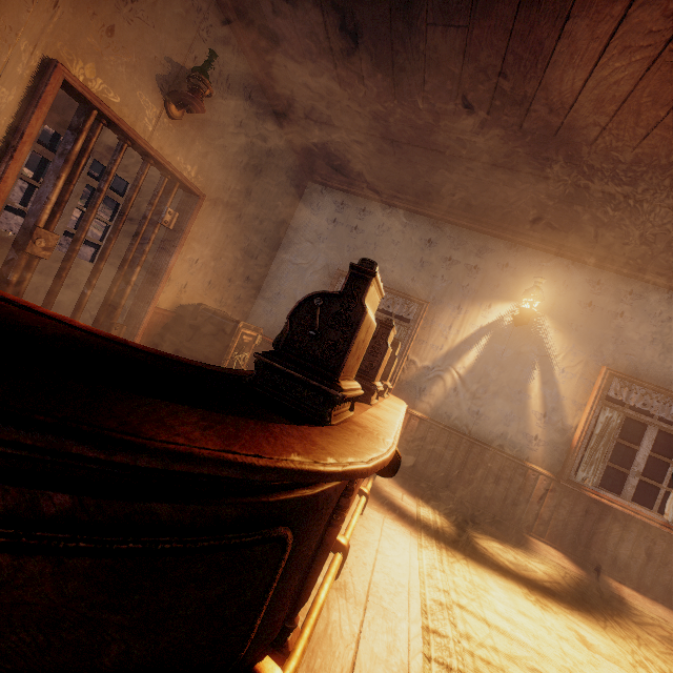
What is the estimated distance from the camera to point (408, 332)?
5133 millimetres

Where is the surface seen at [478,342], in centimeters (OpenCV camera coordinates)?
(209, 8, 494)

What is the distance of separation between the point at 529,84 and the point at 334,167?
318cm

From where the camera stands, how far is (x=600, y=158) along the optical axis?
3.25 metres

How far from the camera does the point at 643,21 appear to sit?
2162 millimetres

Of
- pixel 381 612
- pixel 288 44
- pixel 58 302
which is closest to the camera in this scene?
pixel 381 612

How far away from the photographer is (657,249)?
13.6 feet

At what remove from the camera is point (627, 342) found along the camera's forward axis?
14.9 feet

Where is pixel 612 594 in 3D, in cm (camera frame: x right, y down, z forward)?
(293, 274, 357)

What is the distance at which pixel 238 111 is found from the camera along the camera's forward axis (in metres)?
3.86

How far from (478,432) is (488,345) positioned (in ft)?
4.12

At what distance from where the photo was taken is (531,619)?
2377 millimetres

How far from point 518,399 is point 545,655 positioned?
10.4ft

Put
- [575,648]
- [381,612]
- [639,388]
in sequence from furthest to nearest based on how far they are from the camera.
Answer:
[639,388] → [575,648] → [381,612]

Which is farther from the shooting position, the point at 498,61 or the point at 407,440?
the point at 407,440

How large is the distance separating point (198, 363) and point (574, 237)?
527 cm

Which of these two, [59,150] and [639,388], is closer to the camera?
[59,150]

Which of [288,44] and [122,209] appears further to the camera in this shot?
[288,44]

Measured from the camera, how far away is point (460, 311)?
506 centimetres

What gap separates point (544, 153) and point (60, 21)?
416 centimetres

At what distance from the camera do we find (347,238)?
561 centimetres

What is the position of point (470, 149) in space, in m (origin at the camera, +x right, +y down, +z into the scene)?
(1.54, -2.14, 3.86)

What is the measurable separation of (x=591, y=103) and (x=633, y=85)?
0.94 feet
